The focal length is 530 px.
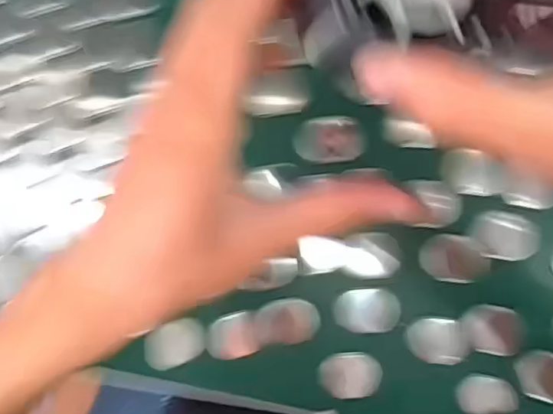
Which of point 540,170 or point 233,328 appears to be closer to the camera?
point 540,170

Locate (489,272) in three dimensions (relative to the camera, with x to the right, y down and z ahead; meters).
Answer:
(0.140, 0.044, 0.366)

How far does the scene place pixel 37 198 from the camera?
34.8cm

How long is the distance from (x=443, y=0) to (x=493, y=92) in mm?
33

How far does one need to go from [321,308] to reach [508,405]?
0.136m

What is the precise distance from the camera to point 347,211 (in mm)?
191

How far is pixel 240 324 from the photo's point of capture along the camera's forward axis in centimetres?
35.2

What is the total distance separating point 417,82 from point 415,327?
0.226m

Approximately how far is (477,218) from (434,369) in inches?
4.09

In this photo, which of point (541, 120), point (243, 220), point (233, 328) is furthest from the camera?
point (233, 328)

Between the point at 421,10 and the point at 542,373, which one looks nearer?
the point at 421,10

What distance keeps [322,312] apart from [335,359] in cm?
3.2

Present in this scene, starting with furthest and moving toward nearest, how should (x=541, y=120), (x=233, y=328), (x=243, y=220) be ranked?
(x=233, y=328)
(x=243, y=220)
(x=541, y=120)

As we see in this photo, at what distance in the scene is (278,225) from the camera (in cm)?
19.1

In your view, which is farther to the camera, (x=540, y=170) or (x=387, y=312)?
(x=387, y=312)

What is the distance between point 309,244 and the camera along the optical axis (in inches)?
14.02

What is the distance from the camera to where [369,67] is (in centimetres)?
17.1

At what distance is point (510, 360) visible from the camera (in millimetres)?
358

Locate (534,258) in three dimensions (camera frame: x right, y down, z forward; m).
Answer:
(0.168, 0.035, 0.365)

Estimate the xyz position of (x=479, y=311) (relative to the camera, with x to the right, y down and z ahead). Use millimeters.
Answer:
(133, 71, 363)

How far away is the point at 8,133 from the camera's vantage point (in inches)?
13.76

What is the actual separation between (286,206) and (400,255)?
0.612 ft

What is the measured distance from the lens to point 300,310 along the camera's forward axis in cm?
35.4
